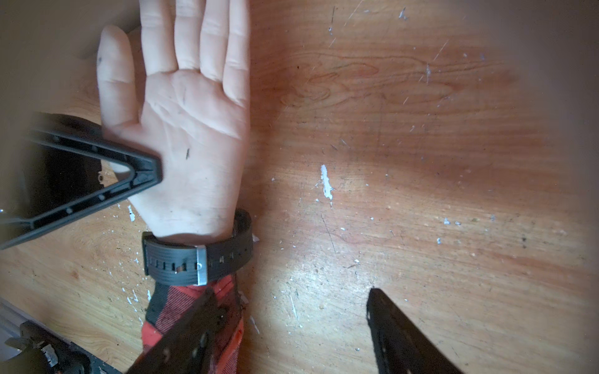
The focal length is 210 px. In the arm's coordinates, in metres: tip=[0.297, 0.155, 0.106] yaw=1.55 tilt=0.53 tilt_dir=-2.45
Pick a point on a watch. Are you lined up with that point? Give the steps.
Watch: pixel (179, 265)
Going straight down, the gripper lands at: (332, 237)
Error right in the image: about -0.085 m
Error up in the image: about -0.004 m
Image right, in the arm's axes = (cos(yaw), sin(yaw)) = (cos(1.55), sin(1.55)) = (0.021, 1.000)
Image up, in the arm's axes = (-sin(yaw), cos(yaw)) = (-1.000, 0.021)
Move = error right * image right + error up * image up = -0.085 * (0.021, 1.000) + (-0.004) * (-1.000, 0.021) = (0.002, -0.085) m
Target = tip + move = (0.297, 0.155) + (0.002, -0.085) = (0.299, 0.070) m
Distance to move = sqrt(0.002^2 + (-0.085)^2) = 0.085 m
Lined up (within 0.02 m)? 0.085 >= 0.02, so no
